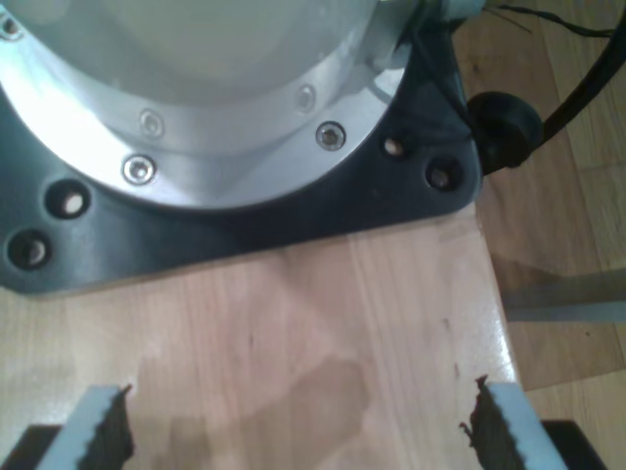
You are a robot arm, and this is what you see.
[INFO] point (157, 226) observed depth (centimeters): 17.5
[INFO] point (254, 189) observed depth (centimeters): 16.8
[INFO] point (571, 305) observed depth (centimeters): 39.6
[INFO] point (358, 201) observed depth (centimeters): 18.2
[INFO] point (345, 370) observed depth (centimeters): 17.9
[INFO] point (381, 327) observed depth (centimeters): 18.2
